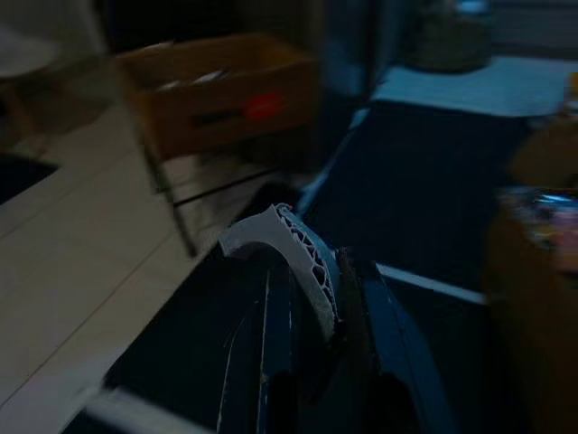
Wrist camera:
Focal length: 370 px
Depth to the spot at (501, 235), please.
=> 83.5 centimetres
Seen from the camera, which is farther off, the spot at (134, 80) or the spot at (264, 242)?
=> The spot at (134, 80)
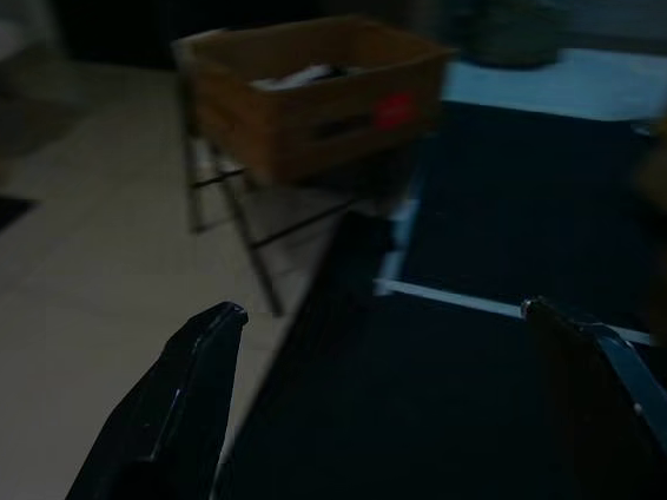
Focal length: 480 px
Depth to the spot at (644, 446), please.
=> 6.7 centimetres
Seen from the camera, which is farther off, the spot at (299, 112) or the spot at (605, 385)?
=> The spot at (299, 112)
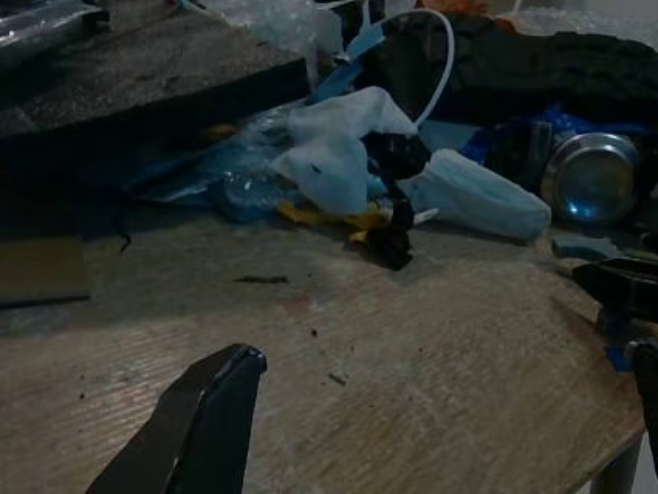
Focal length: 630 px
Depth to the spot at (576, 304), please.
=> 31.2 centimetres
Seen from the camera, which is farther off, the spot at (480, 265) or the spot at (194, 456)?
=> The spot at (480, 265)
